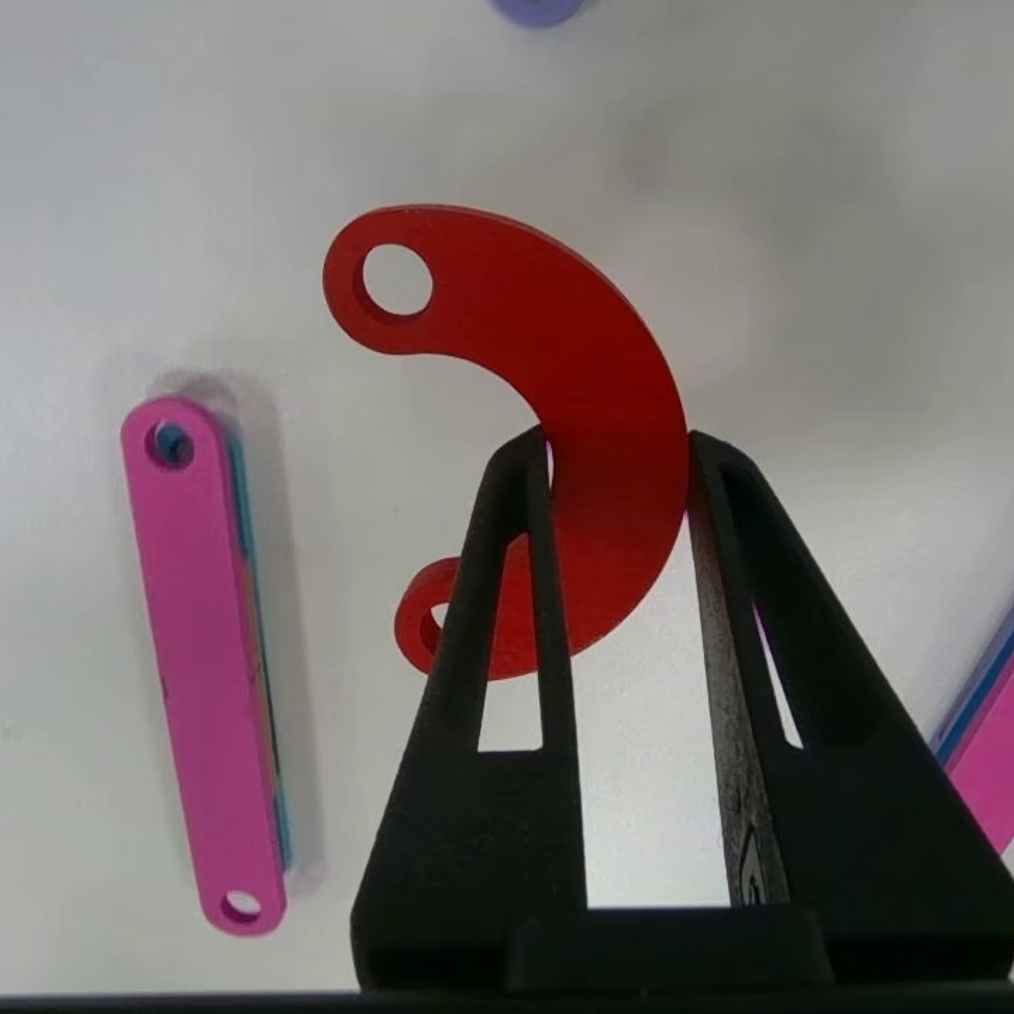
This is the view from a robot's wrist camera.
The true width of the pink strip located at (206, 662) is 2.3 cm.
When the red C-shaped curve located at (565, 423) and the pink strip located at (206, 662) are compared by camera distance, the farther is the pink strip.
The segment joining the pink strip located at (206, 662) and the red C-shaped curve located at (565, 423) has a length of 11.0 cm.
